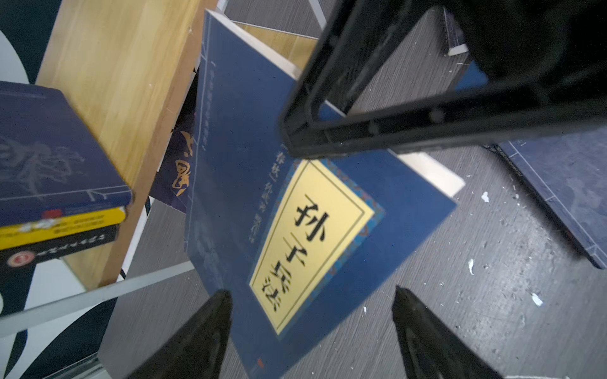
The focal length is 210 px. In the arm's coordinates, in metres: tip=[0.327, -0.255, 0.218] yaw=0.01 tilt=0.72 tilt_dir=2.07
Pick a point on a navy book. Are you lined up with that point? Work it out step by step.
Navy book: at (312, 236)
Spot straight below the gripper: (313, 299)
Gap right in the picture ≈ 0.003 m
Gap up in the picture ≈ 0.028 m
Picture right, in the arm's axes = (cos(yaw), sin(yaw)) = (cos(0.01), sin(0.01)) = (1.000, 0.010)
Picture up, in the arm's axes = (-sin(yaw), cos(yaw)) = (-0.010, 1.000)
Move = gap right × picture right + gap up × picture up = 0.003 × (1.000, 0.010) + 0.028 × (-0.010, 1.000) = (0.003, 0.028) m
New position = tip + move = (0.327, -0.255) + (0.003, 0.028) = (0.330, -0.227) m
Distance to move = √(0.003² + 0.028²) = 0.028 m
Lined up (within 0.02 m)? 0.028 ≥ 0.02, so no
